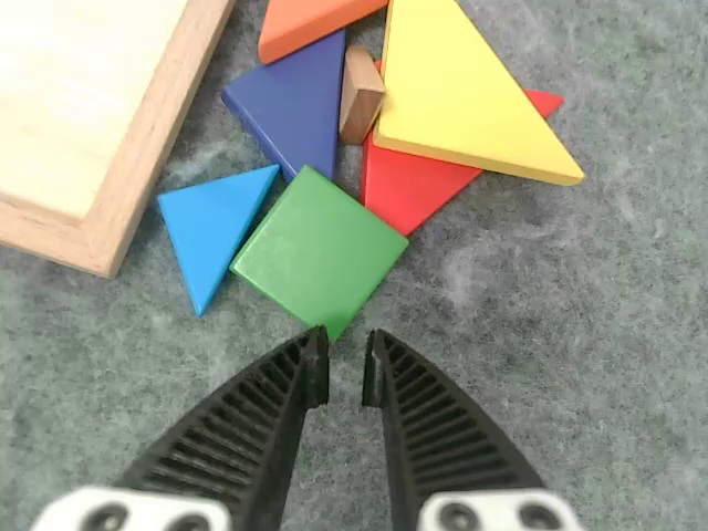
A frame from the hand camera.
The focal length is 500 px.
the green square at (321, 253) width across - 34 mm
